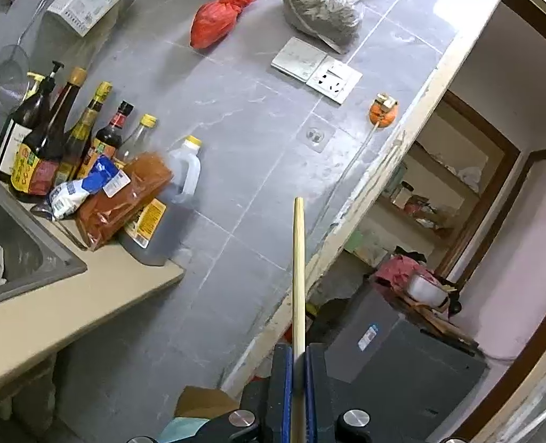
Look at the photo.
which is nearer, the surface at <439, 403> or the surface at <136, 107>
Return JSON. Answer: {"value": "surface at <136, 107>"}
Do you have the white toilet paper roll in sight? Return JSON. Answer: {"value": false}
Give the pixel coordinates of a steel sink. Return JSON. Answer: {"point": [26, 236]}
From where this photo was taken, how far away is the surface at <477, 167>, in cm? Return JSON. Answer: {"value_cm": 178.8}
